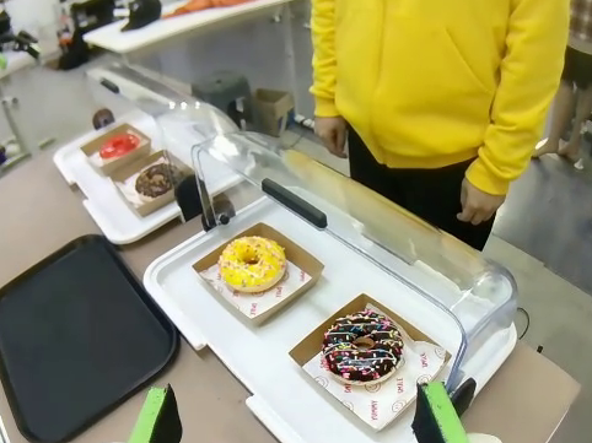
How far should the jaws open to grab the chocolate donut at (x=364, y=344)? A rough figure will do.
around 92 mm
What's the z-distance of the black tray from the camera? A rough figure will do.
around 566 mm
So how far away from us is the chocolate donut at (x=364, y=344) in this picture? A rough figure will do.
around 493 mm
